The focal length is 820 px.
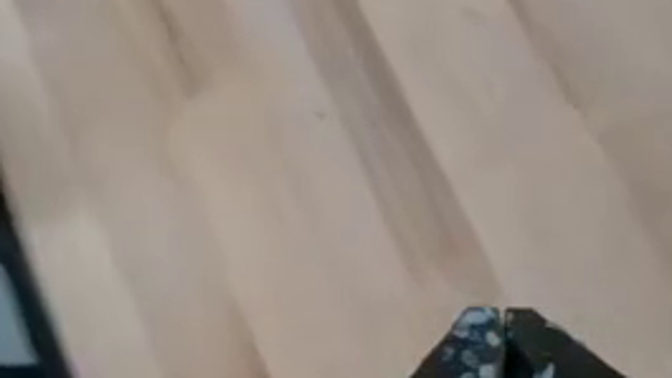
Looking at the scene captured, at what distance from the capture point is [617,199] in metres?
0.231

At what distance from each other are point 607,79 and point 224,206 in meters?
0.146

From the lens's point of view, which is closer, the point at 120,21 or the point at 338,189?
the point at 338,189

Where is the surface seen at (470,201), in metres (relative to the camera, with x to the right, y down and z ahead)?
(0.043, 0.004, 0.256)

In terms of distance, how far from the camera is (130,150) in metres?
0.332

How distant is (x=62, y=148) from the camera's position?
35.3 cm

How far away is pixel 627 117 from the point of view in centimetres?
23.0

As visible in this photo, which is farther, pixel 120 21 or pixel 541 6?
pixel 120 21

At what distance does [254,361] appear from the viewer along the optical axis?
0.301 metres

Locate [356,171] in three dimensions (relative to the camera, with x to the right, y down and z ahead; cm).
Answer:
(0.8, -0.6, 27.8)

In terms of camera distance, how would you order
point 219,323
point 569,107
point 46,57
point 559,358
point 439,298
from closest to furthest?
point 559,358
point 569,107
point 439,298
point 219,323
point 46,57

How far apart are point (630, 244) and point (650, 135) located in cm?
3.2

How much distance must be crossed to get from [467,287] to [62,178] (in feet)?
0.610

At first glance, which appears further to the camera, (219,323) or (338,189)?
(219,323)

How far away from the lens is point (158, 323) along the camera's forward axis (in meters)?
0.325

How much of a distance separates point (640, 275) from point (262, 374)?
141mm

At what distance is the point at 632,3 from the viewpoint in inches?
9.02

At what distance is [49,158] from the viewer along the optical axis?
0.358 meters

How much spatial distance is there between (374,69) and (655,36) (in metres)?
0.092

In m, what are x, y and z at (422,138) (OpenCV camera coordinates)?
(0.028, -0.016, 0.265)

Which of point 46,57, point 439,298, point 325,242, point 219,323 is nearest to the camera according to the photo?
point 439,298

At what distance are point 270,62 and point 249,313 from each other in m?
0.091

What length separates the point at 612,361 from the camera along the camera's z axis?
9.14 inches
